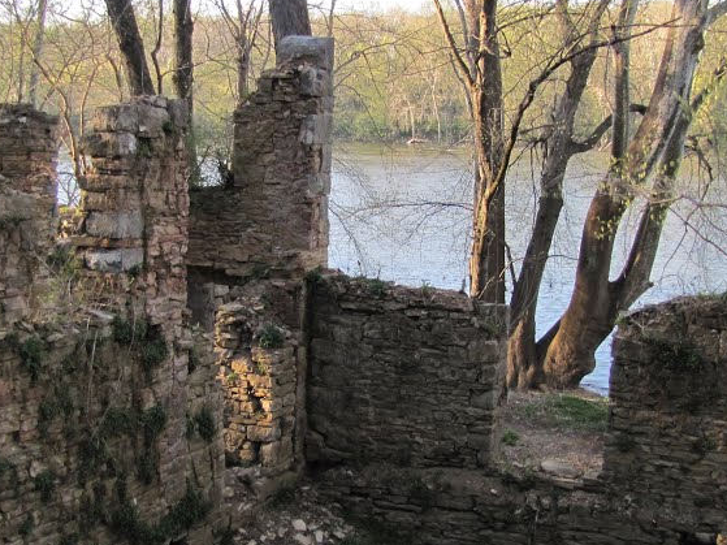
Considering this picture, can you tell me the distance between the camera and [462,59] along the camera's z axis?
14360mm

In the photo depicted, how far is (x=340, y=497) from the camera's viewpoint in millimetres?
10787

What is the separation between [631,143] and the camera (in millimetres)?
16343

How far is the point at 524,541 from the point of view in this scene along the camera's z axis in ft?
33.5

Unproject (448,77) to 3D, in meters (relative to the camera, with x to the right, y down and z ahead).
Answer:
(1.52, -3.52, 19.06)

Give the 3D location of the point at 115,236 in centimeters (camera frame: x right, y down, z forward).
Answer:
(-238, -35, 991)

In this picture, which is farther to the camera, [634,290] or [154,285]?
[634,290]

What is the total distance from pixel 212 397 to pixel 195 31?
13.1 meters

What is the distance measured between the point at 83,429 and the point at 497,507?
14.2 ft

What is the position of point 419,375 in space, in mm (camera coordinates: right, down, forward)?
(561, 1039, 10556)

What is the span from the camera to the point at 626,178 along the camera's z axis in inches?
608

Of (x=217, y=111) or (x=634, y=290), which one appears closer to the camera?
(x=634, y=290)

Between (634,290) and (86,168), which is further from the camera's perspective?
(634,290)

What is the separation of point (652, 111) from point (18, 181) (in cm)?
937

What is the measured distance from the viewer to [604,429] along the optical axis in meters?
13.0

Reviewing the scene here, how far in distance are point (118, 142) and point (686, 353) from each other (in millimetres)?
5624

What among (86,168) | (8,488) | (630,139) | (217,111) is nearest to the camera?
(8,488)

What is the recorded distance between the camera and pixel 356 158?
33.3 m

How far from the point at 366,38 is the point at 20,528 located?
1427 cm

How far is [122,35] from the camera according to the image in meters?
14.7

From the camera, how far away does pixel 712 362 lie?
9.75 metres

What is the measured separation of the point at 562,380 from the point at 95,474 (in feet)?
33.3

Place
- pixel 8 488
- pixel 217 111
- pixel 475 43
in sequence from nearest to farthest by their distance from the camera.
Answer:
pixel 8 488 < pixel 475 43 < pixel 217 111
